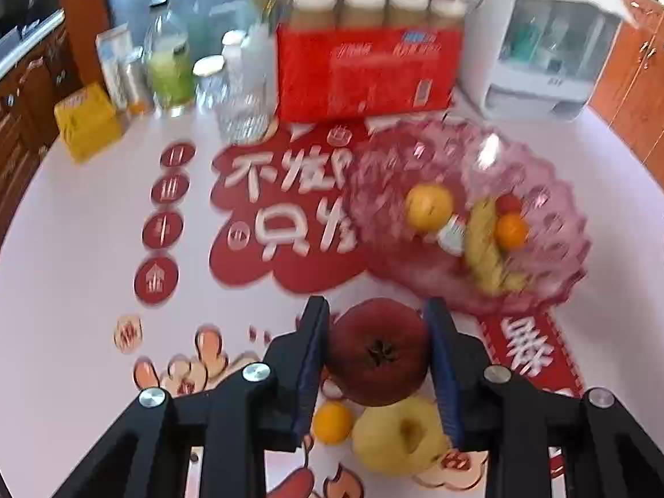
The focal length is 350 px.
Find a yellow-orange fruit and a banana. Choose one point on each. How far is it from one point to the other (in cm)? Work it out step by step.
Yellow-orange fruit: pixel (429, 206), depth ≈ 36.0 cm
Banana: pixel (485, 249), depth ≈ 34.1 cm
Difference across the image ≈ 7.0 cm
Depth difference = 36.0 − 34.1 = 1.9 cm
Distance = √(difference across the image² + depth difference²) = √(7.0² + 1.9²) = 7.3 cm
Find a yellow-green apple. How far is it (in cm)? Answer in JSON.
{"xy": [402, 441], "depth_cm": 21.1}
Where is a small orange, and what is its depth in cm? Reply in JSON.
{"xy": [333, 424], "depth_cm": 23.9}
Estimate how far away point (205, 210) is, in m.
0.390
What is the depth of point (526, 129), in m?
0.582
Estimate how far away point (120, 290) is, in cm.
30.7
